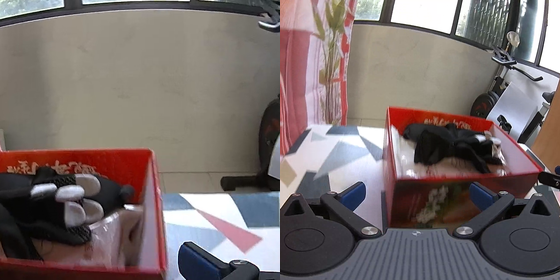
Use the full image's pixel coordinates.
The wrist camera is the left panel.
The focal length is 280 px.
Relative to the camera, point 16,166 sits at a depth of 0.38 m.
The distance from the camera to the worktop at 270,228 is 0.42 m.
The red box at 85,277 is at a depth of 0.17 m.
